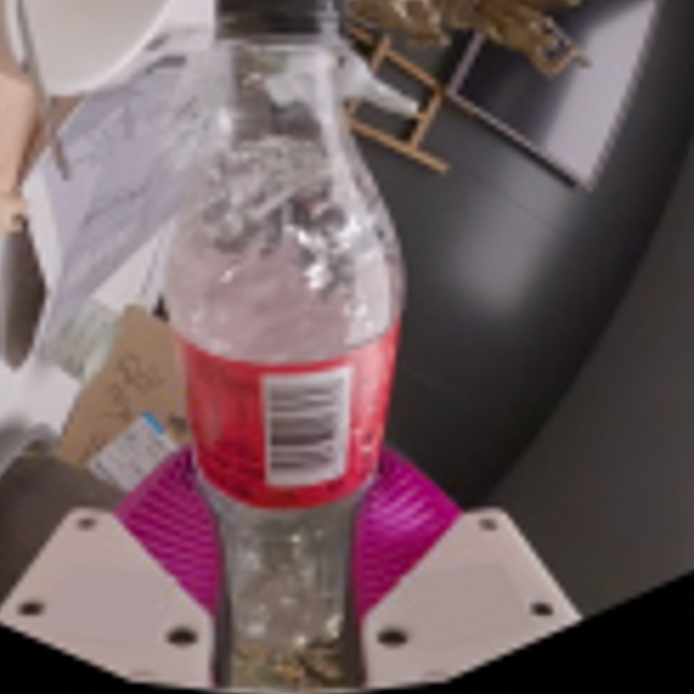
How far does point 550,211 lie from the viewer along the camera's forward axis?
7.622 feet

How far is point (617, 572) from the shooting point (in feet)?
6.254

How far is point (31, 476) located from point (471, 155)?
2.271m

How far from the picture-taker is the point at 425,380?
2598 mm

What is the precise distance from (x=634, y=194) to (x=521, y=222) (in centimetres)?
76.2

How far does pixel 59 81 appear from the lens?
0.108 m

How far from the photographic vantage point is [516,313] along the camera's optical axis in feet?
8.212

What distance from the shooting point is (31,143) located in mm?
227

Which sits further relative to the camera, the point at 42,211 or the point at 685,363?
the point at 685,363

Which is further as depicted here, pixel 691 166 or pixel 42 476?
pixel 691 166

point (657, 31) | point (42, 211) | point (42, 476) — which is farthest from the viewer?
point (657, 31)

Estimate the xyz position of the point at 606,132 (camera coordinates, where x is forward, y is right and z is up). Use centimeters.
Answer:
(209.9, 137.3, 101.1)

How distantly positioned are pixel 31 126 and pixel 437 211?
2.220 meters

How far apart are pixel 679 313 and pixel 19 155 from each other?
270.5cm

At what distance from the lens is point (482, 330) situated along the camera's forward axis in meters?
2.520

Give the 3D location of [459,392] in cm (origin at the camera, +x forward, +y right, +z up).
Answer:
(264.3, 61.4, -25.9)

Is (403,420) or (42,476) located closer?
(42,476)

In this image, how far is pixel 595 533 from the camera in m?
2.142

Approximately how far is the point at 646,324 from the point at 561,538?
4.001 ft

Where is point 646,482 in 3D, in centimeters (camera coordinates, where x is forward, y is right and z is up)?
(197.8, 144.4, -72.5)

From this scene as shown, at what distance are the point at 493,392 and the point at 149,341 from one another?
2.282 meters

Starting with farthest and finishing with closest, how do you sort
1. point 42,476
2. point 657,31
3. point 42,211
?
point 657,31
point 42,476
point 42,211

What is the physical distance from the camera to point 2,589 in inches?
12.79
